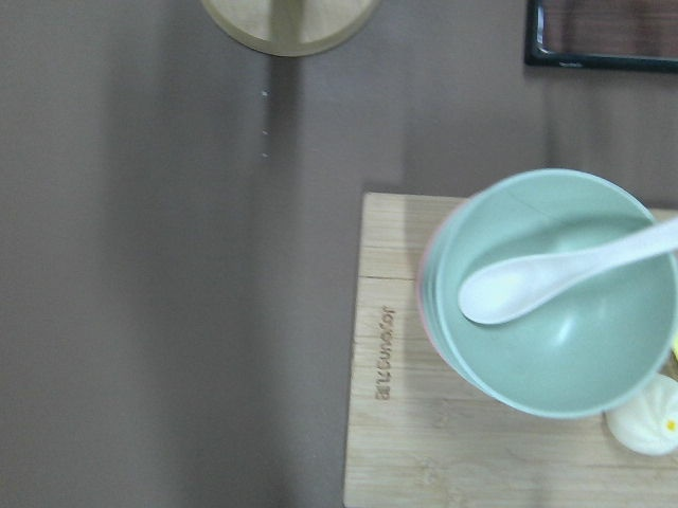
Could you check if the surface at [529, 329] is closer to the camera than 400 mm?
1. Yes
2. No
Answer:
1
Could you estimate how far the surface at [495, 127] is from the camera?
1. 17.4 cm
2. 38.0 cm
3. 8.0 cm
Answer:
2
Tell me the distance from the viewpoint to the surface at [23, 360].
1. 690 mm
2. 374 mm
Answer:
2
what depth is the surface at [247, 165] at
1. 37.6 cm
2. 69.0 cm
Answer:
1
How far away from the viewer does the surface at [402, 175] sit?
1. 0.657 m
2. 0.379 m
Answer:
2
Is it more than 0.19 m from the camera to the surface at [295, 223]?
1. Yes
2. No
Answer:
1
